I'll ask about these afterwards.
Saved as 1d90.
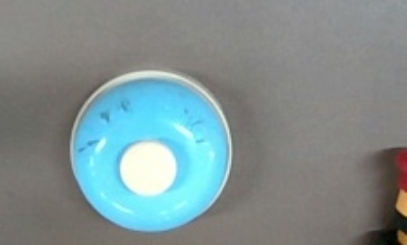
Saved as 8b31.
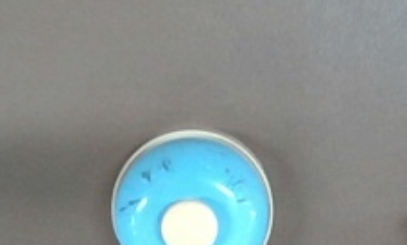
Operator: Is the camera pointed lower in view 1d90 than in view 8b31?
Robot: yes
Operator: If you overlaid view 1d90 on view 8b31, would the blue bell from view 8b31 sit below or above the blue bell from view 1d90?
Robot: below
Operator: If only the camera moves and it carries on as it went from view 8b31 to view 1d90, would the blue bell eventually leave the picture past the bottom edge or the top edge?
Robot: the top edge
